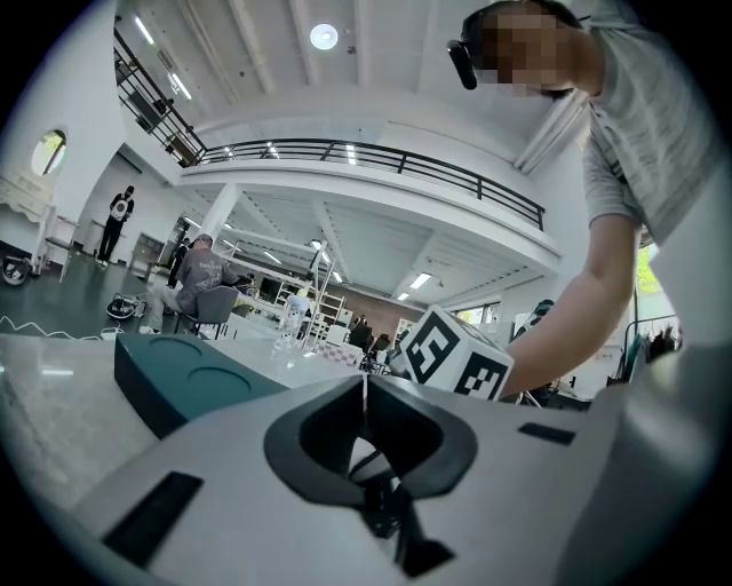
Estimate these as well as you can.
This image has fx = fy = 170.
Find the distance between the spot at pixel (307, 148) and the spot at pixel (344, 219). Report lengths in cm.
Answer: roughly 151.5 cm
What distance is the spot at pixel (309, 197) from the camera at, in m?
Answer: Roughly 2.249 m from the viewpoint.
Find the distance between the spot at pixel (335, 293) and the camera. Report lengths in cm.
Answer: The camera is 568.4 cm from the spot at pixel (335, 293).
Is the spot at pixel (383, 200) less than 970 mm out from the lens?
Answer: no
